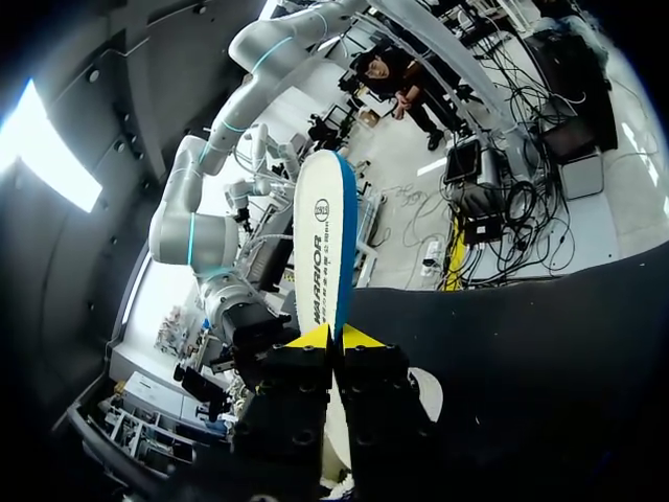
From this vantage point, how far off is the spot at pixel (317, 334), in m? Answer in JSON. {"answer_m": 0.099}
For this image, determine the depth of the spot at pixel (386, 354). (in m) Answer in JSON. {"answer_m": 0.079}
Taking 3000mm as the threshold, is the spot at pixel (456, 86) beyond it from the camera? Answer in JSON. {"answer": false}
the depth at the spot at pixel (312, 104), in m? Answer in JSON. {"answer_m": 5.194}
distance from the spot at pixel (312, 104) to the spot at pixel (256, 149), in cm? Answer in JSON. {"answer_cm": 518.0}
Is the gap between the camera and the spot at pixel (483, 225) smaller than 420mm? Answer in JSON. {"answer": false}
